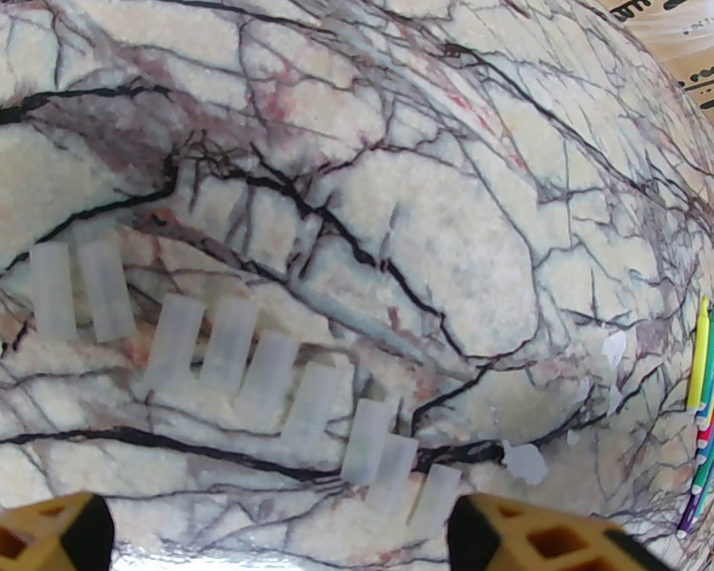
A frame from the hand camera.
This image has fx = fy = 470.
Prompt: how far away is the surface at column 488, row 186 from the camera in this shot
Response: I'd say 0.244 metres.

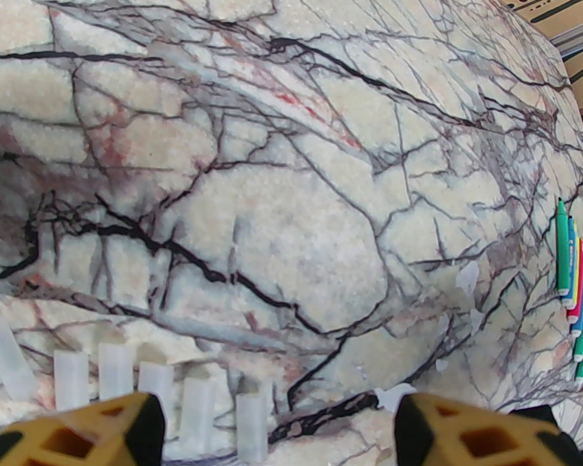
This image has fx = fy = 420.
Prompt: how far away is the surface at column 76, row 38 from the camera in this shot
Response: I'd say 0.176 metres.

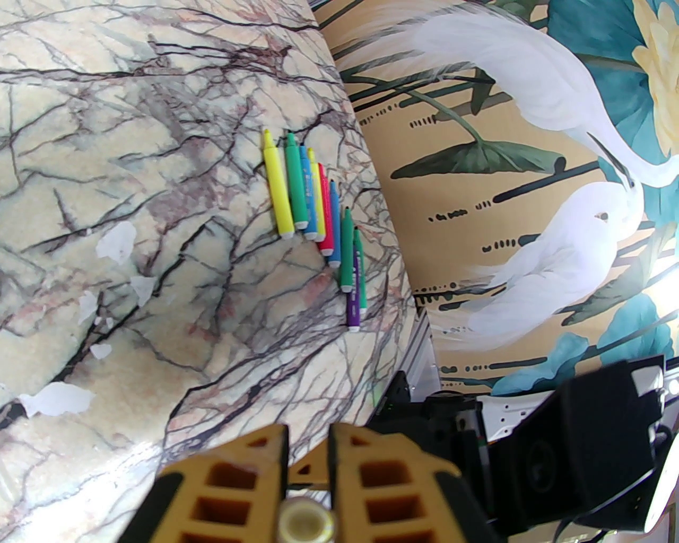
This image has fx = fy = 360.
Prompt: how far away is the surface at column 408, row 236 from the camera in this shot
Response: I'd say 0.708 metres.

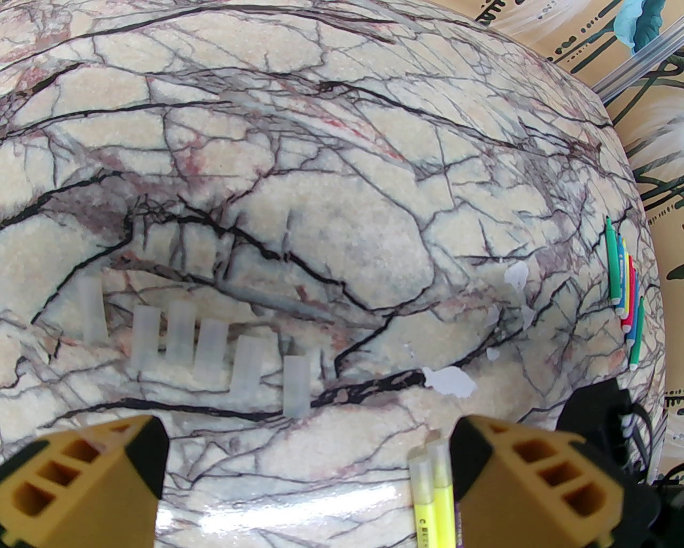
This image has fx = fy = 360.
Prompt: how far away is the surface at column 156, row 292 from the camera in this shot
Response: I'd say 0.191 metres.

